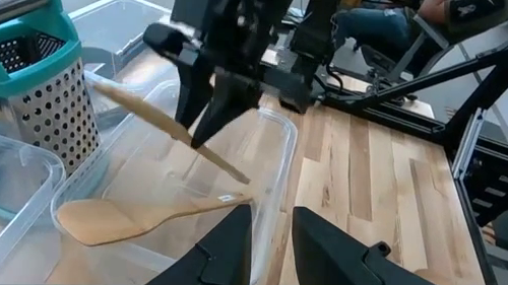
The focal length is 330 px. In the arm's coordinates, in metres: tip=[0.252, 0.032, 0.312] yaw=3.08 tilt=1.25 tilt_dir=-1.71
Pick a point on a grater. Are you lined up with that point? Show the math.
Grater: at (17, 95)
Going straight down, the gripper lands: below the image
Gap right in the image ≈ -0.201 m
Gap up in the image ≈ 0.202 m
Image right, in the arm's axes = (cos(yaw), sin(yaw)) = (cos(3.08), sin(3.08)) = (-0.998, 0.062)
Image up, in the arm's axes = (-sin(yaw), cos(yaw)) = (-0.062, -0.998)
Move = gap right × image right + gap up × image up = -0.201 × (-0.998, 0.062) + 0.202 × (-0.062, -0.998) = (0.188, -0.214) m
Target = tip + move = (0.252, 0.032) + (0.188, -0.214) = (0.440, -0.182) m
Length of the move = √(0.188² + (-0.214)²) = 0.285 m
Lined up (within 0.02 m)? 0.285 ≥ 0.02, so no
